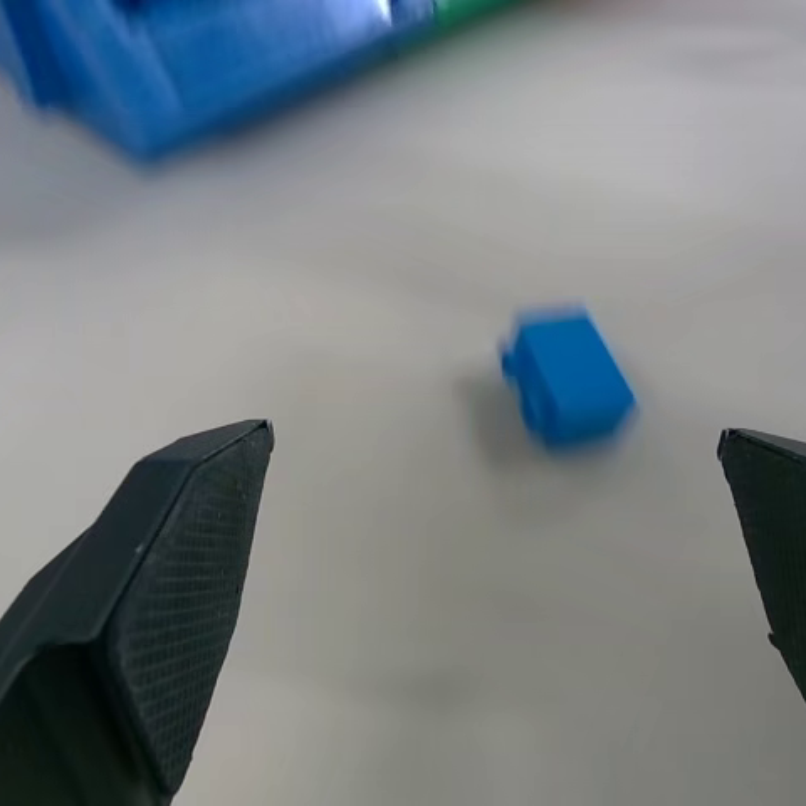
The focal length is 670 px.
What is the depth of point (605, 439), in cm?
16.1
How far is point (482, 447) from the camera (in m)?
0.159
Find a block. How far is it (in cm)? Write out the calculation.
Position in the image: (566, 376)
Endpoints: (530, 311), (595, 441)
Apparent size = sqrt((595 - 530)^2 + (441 - 311)^2) = 145 px
Physical size ≈ 3.5 cm
Depth = focal length * physical size / apparent size = 670 * 3.5 / 145 = 16.2 cm
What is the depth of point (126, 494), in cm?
6.9
